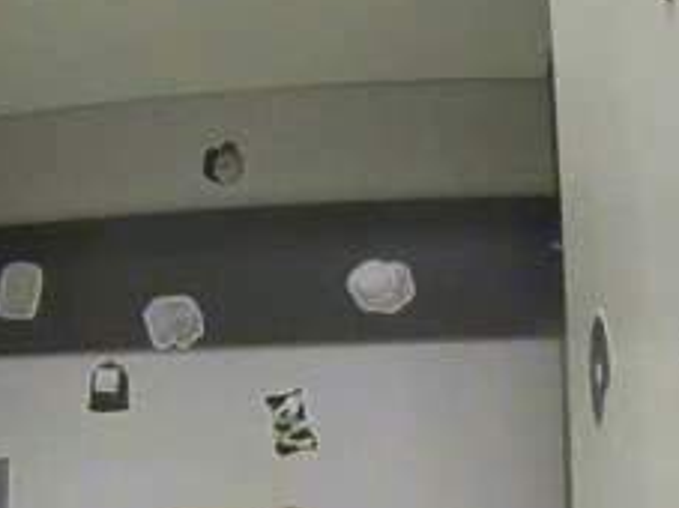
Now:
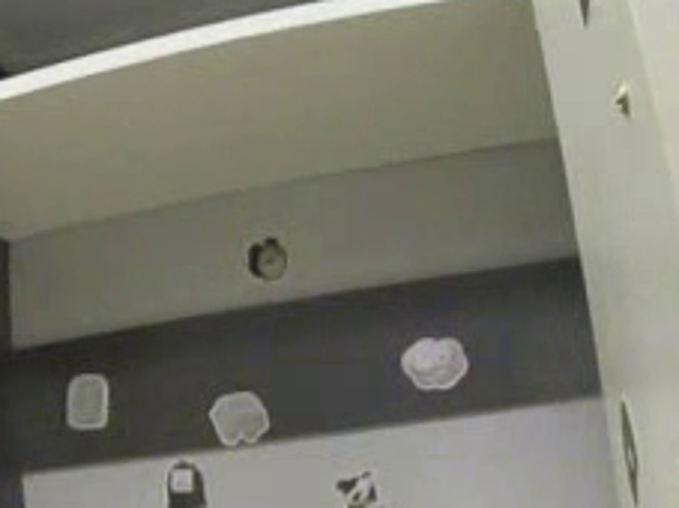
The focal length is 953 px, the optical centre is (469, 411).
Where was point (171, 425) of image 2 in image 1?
[103, 323]
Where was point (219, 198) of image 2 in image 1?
[183, 99]
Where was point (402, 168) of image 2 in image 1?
[373, 90]
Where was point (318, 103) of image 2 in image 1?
[304, 8]
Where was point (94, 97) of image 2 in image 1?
out of view
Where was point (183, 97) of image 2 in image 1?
out of view
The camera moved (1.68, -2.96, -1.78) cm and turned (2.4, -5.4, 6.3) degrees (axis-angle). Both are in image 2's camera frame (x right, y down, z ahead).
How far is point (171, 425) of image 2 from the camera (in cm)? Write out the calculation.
Same point in image 1: (103, 323)
Lens distortion: too large to triangulate
Depth by eye ≈ 76.1 cm
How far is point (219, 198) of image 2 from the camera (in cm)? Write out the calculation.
Same point in image 1: (183, 99)
Lens distortion: too large to triangulate
Depth by eye ≈ 77.7 cm
